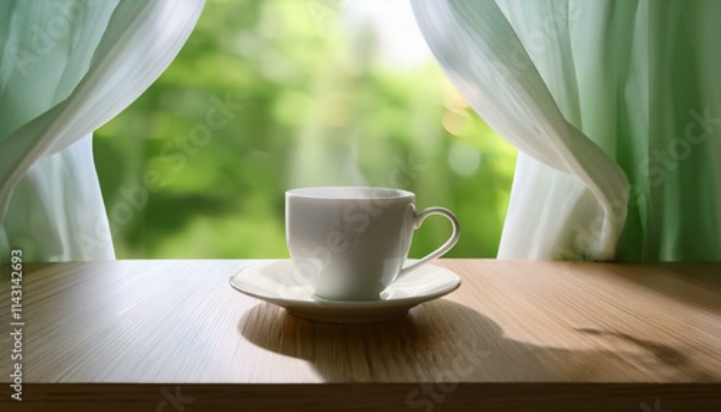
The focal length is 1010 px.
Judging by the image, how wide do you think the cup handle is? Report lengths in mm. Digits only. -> 29
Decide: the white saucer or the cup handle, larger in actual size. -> white saucer
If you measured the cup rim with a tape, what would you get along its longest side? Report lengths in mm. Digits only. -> 86
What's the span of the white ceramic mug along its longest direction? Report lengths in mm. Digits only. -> 106
